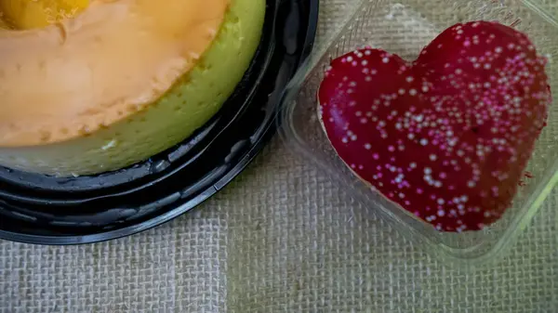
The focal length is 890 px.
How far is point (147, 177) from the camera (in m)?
0.355
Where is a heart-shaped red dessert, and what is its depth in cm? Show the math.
Location: (441, 122)
Opposite edges: (325, 131), (547, 109)
Apparent span = √((547 - 325)² + (131 - 109)²) = 223 px
Physical span ≈ 8.0 cm
Depth = focal length · physical span / apparent span = 890 · 8.0 / 223 = 31.9 cm
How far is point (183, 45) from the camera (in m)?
0.306
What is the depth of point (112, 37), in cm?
30.5
